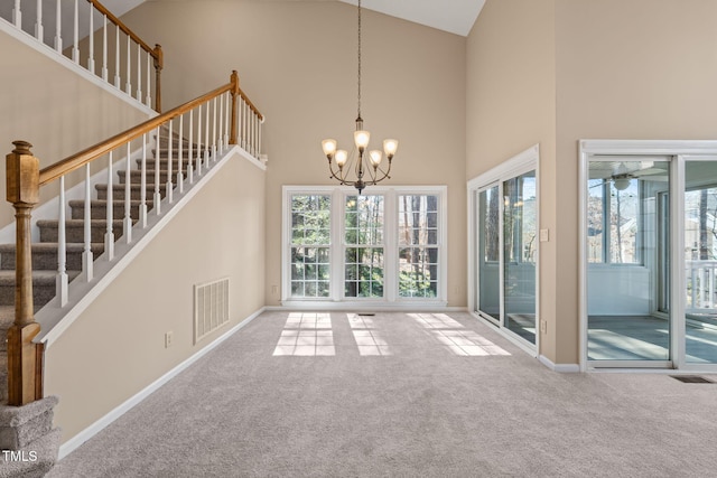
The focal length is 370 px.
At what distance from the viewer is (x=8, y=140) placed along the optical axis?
123 inches

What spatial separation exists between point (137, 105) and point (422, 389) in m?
4.88

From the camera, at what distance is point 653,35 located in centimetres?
338

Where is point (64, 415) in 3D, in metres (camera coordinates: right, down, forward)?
(-1.63, 0.98, 2.06)

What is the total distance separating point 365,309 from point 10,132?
479 centimetres

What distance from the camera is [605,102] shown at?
3.39 meters

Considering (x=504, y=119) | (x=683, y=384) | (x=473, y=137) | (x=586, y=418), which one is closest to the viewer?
(x=586, y=418)

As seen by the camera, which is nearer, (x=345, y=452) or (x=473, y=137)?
(x=345, y=452)

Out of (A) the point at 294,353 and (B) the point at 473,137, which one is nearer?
(A) the point at 294,353

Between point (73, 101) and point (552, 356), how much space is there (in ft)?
17.6

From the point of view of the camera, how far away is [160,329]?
9.89 feet

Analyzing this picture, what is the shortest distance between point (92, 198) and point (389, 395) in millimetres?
3630

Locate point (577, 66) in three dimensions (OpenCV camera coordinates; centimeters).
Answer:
(200, -157, 338)

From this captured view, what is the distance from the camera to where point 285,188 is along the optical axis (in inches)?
241

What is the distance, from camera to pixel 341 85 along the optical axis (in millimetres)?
6129

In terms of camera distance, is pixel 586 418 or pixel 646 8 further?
pixel 646 8

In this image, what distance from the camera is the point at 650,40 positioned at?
338 centimetres

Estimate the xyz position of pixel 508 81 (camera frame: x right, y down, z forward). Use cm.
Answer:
(180, -190, 445)

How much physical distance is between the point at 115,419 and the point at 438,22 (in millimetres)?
6575

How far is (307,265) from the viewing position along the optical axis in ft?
20.4

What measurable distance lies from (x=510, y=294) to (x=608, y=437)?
7.80 feet

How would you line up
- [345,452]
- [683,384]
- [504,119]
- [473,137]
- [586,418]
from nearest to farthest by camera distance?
[345,452] < [586,418] < [683,384] < [504,119] < [473,137]

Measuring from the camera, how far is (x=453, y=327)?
5.11m
